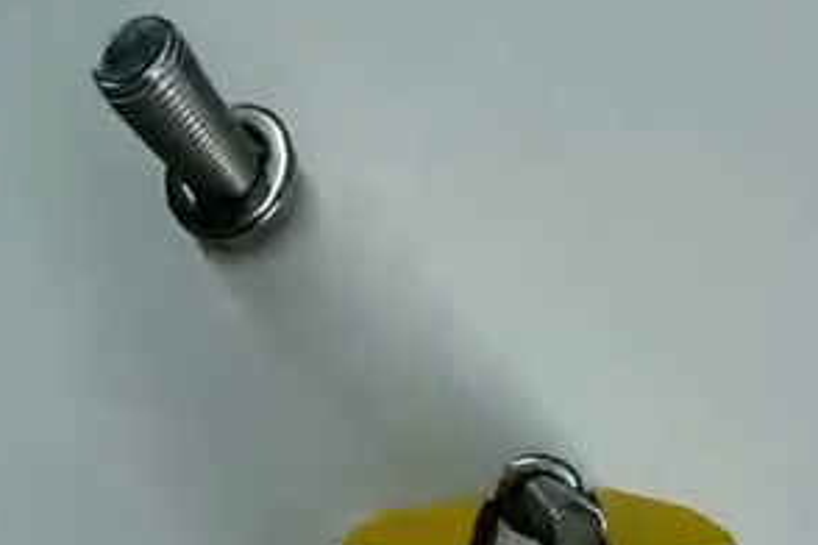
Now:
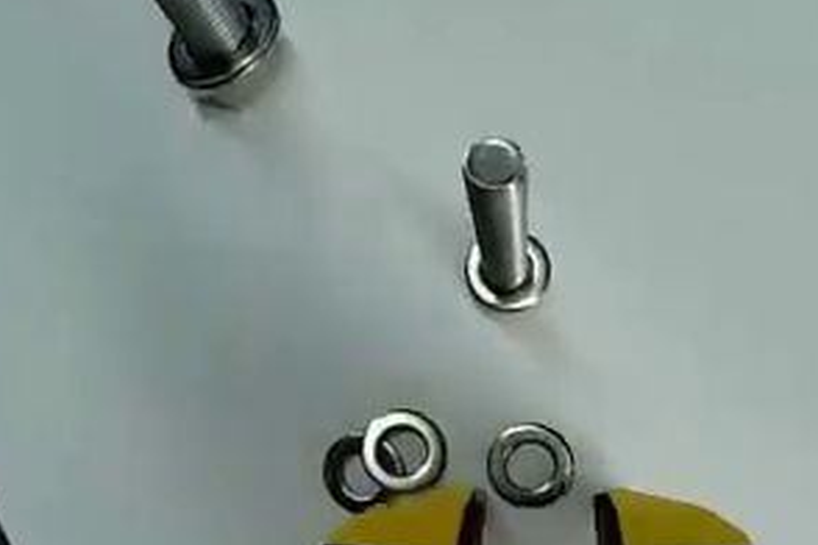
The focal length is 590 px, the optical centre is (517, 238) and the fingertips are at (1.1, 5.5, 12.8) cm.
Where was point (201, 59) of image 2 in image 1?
[205, 199]
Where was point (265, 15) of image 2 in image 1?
[278, 148]
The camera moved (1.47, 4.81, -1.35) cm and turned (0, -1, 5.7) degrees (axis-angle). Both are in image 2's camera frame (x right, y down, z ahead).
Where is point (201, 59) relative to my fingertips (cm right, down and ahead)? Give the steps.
Match in image 1: (205, 199)
Lens distortion: too large to triangulate
Depth by eye ≈ 14.3 cm
Right of the camera ≈ -8.9 cm
Down from the camera ≈ -5.0 cm
Offset = (right, down, depth) - fingertips = (-8.9, -5.0, 14.3) - (1.1, 5.5, 12.8) = (-10.0, -10.5, 1.5) cm
Would closing now pinch that exact spot? no
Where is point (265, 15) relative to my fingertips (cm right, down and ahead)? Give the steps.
Match in image 1: (278, 148)
Lens distortion: too large to triangulate
Depth by eye ≈ 15.0 cm
Right of the camera ≈ -7.3 cm
Down from the camera ≈ -6.5 cm
Offset = (right, down, depth) - fingertips = (-7.3, -6.5, 15.0) - (1.1, 5.5, 12.8) = (-8.4, -12.0, 2.2) cm
Would closing now pinch that exact spot? no
